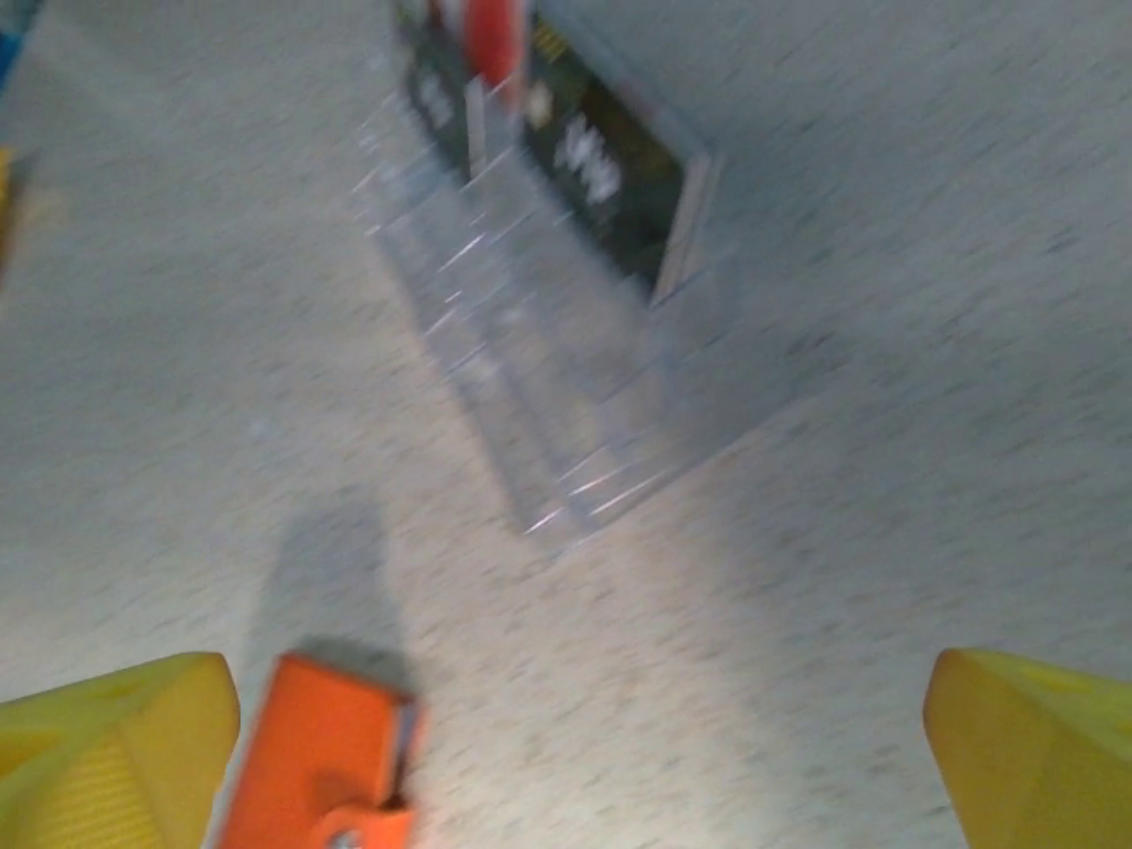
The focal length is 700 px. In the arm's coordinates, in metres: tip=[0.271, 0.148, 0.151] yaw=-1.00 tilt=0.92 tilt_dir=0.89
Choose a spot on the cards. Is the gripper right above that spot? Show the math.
Cards: at (602, 160)
Where the gripper would land: (758, 706)
Gap right in the image ~ -0.009 m
Gap up in the image ~ 0.133 m
Image right, in the arm's axes = (cos(yaw), sin(yaw)) = (cos(-1.00), sin(-1.00)) = (0.540, -0.841)
Image up, in the arm's axes = (-sin(yaw), cos(yaw)) = (0.841, 0.540)
Move = gap right * image right + gap up * image up = -0.009 * (0.540, -0.841) + 0.133 * (0.841, 0.540) = (0.107, 0.079) m
New position = tip + move = (0.271, 0.148) + (0.107, 0.079) = (0.378, 0.227) m
Distance to move = sqrt(0.107**2 + 0.079**2) = 0.133 m
Lined up (within 0.02 m)? 0.133 >= 0.02, so no
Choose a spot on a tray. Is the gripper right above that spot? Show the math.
Tray: at (547, 374)
Where the gripper would land: (758, 706)
Gap right in the image ~ -0.070 m
Gap up in the image ~ 0.128 m
Image right, in the arm's axes = (cos(yaw), sin(yaw)) = (cos(-1.00), sin(-1.00)) = (0.540, -0.841)
Image up, in the arm's axes = (-sin(yaw), cos(yaw)) = (0.841, 0.540)
Move = gap right * image right + gap up * image up = -0.070 * (0.540, -0.841) + 0.128 * (0.841, 0.540) = (0.070, 0.128) m
New position = tip + move = (0.271, 0.148) + (0.070, 0.128) = (0.341, 0.276) m
Distance to move = sqrt(0.070**2 + 0.128**2) = 0.146 m
Lined up (within 0.02 m)? 0.146 >= 0.02, so no
